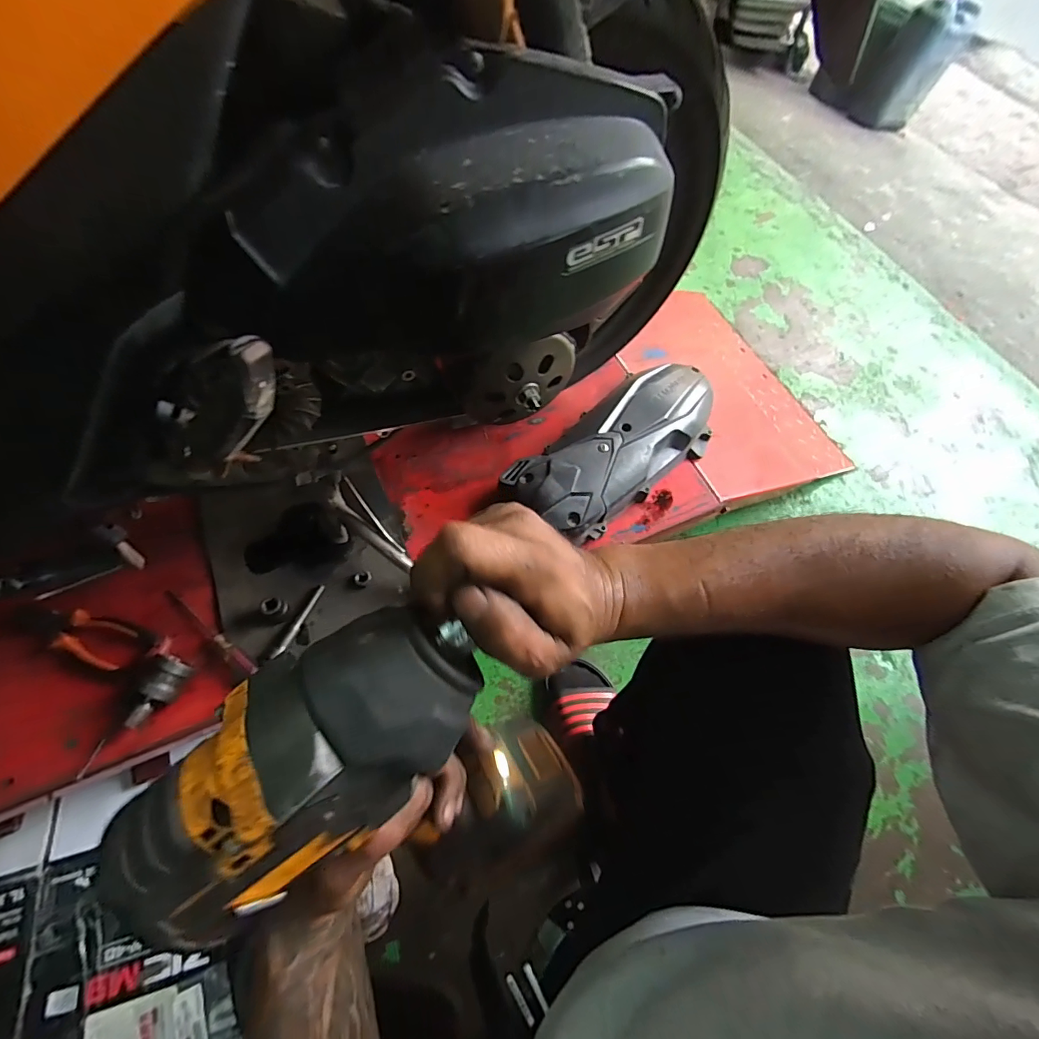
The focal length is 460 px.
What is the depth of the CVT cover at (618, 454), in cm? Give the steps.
Edges: (535, 513), (710, 383)
Actual span parallel to the image plane ≈ 34.6 cm
Span in pixels = √((710 − 535)² + (513 − 383)²) = 218 px
Distance from the camera = focal length × actual span ÷ span in pixels = 460 × 34.6 ÷ 218 = 73.0 cm
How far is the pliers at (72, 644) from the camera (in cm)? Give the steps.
Edges: (14, 617), (156, 652)
Actual span parallel to the image plane ≈ 19.3 cm
Span in pixels = √((156 − 14)² + (652 − 617)²) = 146 px
Distance from the camera = focal length × actual span ÷ span in pixels = 460 × 19.3 ÷ 146 = 60.8 cm
